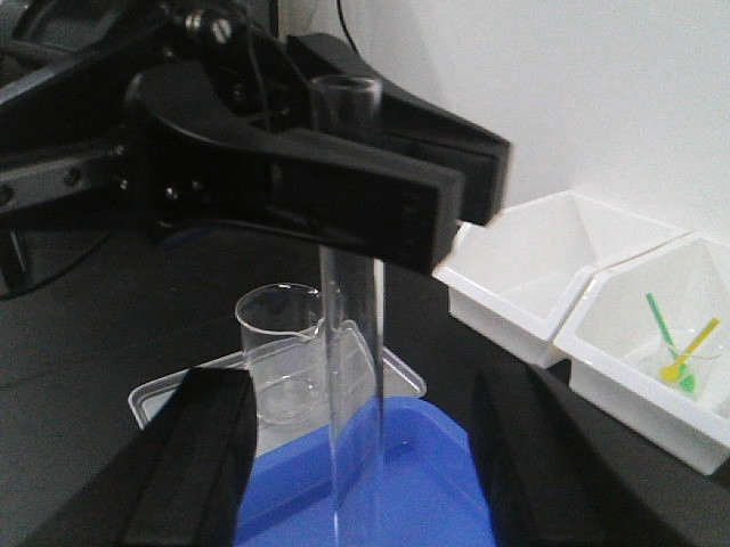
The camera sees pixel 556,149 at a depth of 0.732 meters.
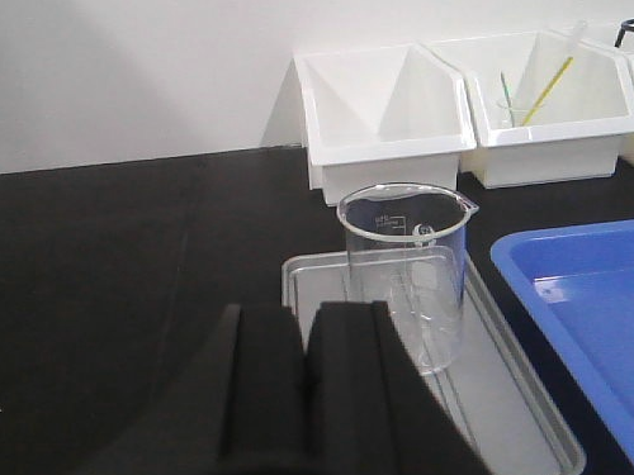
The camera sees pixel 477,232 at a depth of 0.541 meters.
